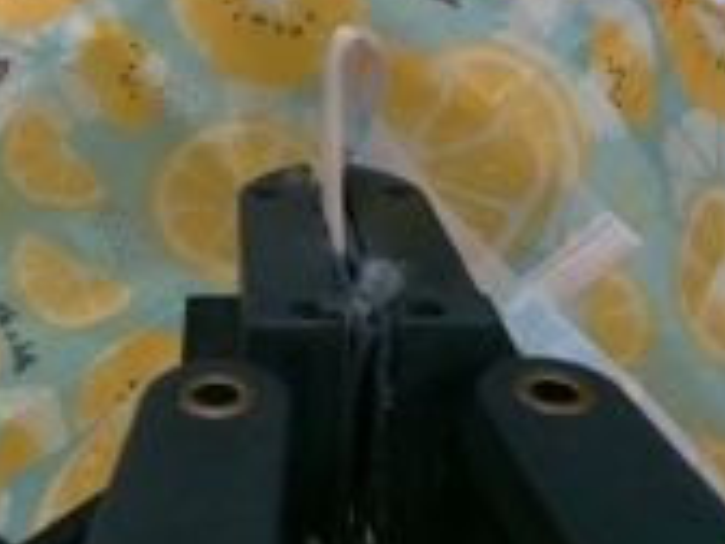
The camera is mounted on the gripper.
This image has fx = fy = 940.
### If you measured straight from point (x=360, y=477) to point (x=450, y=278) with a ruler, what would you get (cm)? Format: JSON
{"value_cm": 2.0}

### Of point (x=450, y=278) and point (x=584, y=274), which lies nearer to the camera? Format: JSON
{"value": "point (x=450, y=278)"}

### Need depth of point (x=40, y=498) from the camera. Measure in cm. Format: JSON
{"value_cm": 22.4}

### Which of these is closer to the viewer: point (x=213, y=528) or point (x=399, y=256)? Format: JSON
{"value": "point (x=213, y=528)"}

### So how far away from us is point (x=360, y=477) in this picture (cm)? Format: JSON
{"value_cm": 8.9}

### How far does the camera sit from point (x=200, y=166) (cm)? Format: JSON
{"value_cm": 23.6}

